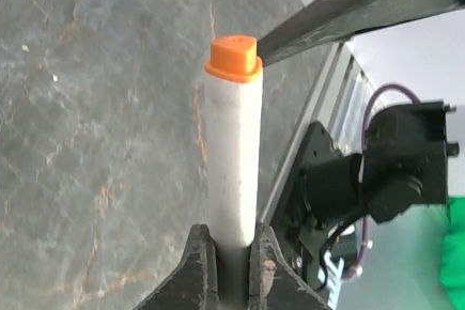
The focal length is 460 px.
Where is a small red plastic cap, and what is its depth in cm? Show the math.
Pixel: (236, 64)
Edge pixels: (210, 59), (260, 59)
Size in the image = 260 − 210 = 50 px
True size ≈ 1.1 cm
Depth = focal length × true size ÷ size in the image = 460 × 1.1 ÷ 50 = 10.1 cm
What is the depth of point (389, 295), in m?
0.560
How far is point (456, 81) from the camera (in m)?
0.664
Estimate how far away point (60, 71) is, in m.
0.296
